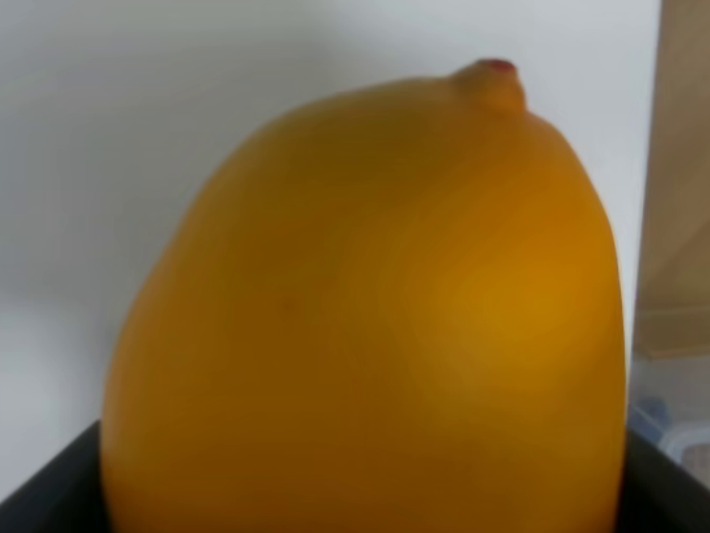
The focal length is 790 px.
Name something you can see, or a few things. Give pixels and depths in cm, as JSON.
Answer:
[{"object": "mango", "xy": [362, 330], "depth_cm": 7.7}]

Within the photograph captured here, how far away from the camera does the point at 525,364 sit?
0.08 meters

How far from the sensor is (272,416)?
7.7cm

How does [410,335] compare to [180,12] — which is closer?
[410,335]

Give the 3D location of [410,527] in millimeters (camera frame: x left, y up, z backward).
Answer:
(-5, -25, -76)

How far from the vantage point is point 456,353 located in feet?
0.26

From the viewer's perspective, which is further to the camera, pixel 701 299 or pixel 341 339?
pixel 701 299

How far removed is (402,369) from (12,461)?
0.391 feet

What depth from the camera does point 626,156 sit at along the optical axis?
16.8cm

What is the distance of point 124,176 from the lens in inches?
6.09

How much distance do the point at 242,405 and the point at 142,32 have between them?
0.10 meters

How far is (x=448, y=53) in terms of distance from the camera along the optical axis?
0.521 ft

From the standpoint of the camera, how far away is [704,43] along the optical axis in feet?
3.53

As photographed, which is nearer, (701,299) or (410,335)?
(410,335)

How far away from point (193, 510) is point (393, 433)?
0.071 feet

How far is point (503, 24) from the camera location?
0.16 metres

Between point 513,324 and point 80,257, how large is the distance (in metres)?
0.10

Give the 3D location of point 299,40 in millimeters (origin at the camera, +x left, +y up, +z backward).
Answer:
(11, 44, -154)
